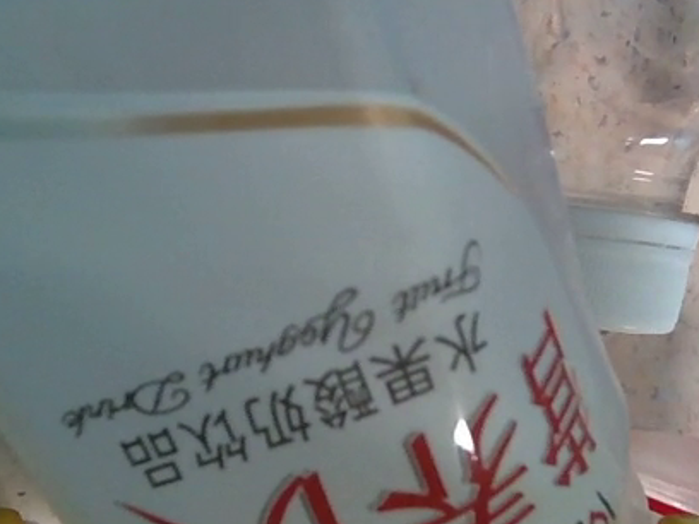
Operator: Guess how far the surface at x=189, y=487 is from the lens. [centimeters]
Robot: 5 cm
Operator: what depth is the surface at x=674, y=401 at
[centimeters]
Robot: 17 cm
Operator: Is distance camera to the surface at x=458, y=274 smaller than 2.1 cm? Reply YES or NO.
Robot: NO
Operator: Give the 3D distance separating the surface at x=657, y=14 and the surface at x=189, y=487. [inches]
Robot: 6 in
